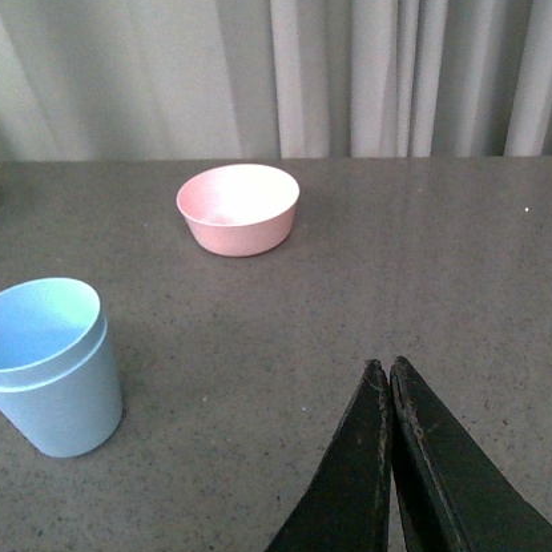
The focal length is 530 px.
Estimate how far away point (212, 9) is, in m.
0.584
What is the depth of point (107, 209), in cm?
58.4
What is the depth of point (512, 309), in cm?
45.3
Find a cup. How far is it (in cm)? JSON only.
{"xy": [33, 347], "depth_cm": 34.2}
